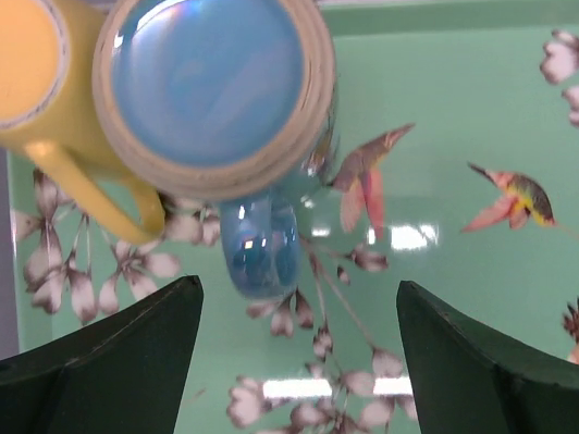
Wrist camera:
Relative to the gripper's fingertips, the more distant of the yellow mug located at (14, 49) and the blue mug located at (210, 76) is the yellow mug.
In this photo, the way the green tray located at (488, 71) must go, left or right, to reach the blue mug located at (210, 76) is left.
Pushing the green tray located at (488, 71) to the yellow mug located at (14, 49) moves it, in depth from the camera, closer
